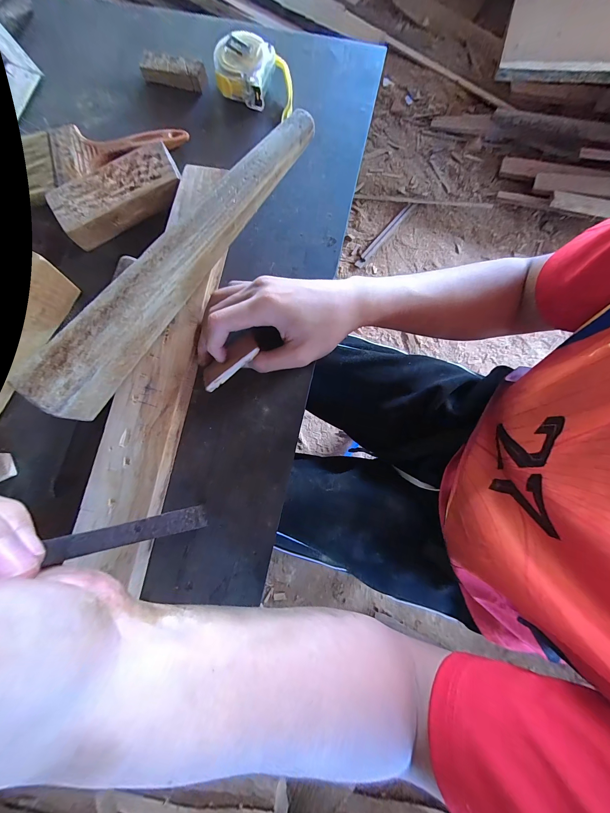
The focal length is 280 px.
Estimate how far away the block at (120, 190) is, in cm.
30.3
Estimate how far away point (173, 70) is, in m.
0.330
